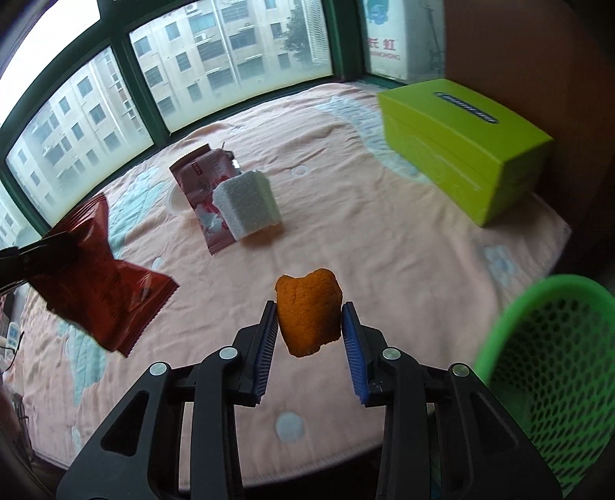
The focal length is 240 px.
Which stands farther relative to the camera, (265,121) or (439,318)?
(265,121)

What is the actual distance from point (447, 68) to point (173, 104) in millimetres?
685

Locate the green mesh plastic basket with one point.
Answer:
[554, 362]

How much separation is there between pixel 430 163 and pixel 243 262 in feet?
0.81

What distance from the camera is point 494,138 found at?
0.16 m

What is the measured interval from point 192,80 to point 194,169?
48.9cm

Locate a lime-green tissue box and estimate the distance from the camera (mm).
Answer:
(461, 142), 179 mm

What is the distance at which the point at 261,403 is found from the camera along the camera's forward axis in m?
0.15

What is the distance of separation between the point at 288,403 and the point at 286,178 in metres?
0.27

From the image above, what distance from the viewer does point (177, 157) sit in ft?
1.55

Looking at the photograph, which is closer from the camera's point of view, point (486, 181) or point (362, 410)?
point (362, 410)

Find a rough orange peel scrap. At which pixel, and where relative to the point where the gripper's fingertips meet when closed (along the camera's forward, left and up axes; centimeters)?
(308, 315), offset (-2.1, 0.2, 0.5)

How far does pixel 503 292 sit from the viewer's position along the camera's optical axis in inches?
6.34

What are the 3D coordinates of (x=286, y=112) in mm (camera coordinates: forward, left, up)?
(496, 56, 322)

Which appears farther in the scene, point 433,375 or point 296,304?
point 296,304

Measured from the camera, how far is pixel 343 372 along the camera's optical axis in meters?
0.16

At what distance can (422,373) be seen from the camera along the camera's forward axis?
6.4 cm

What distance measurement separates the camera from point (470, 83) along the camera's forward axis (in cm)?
23.3

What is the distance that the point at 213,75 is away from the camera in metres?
0.51

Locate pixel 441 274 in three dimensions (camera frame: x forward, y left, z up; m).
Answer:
(0.188, -0.118, -0.024)
